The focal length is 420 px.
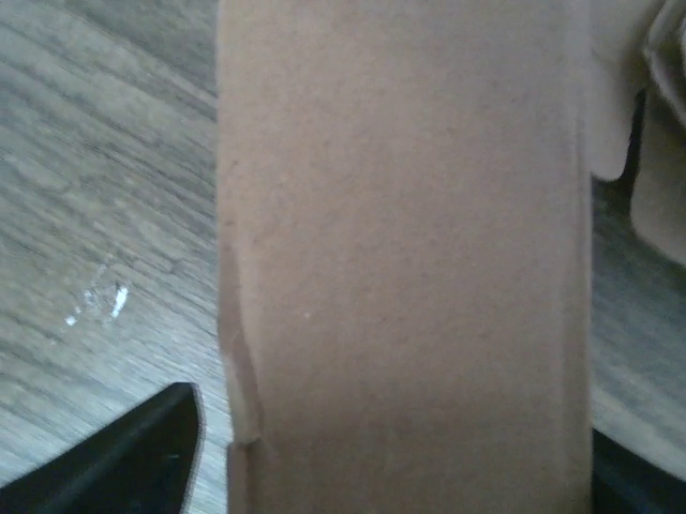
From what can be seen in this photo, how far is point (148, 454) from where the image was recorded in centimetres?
7.5

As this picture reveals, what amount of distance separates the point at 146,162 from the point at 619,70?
16.8cm

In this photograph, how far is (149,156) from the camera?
142 mm

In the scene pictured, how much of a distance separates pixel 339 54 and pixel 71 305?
0.135m

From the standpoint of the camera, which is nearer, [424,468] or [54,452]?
[424,468]

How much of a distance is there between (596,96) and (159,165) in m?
0.151

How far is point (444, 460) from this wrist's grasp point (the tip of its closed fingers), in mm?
41

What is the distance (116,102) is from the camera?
0.141 metres

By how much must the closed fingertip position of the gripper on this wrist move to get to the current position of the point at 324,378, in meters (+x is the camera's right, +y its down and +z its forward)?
(-0.004, -0.019, -0.040)

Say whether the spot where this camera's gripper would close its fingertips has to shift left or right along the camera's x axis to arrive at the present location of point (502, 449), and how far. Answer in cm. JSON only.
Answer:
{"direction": "right", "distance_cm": 2.0}

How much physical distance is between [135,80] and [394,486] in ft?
0.482

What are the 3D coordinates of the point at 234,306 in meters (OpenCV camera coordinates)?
(-0.014, 0.006, 0.054)

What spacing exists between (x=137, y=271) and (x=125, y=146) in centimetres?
4.3

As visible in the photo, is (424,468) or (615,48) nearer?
(424,468)

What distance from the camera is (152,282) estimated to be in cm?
14.3

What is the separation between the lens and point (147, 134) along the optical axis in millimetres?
142

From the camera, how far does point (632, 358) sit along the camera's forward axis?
156 millimetres

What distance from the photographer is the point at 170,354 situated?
144 mm

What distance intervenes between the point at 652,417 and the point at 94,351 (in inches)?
8.08

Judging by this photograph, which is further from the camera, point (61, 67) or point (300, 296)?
point (61, 67)

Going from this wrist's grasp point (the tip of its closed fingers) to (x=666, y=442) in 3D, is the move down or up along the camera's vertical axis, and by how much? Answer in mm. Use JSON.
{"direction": "down", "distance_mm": 36}

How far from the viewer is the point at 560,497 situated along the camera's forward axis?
0.193ft

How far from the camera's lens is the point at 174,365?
14.5cm

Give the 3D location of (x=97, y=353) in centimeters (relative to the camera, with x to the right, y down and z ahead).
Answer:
(-8.4, 3.3, 14.3)

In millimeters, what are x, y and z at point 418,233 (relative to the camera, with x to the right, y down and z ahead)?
(10, -3, 55)
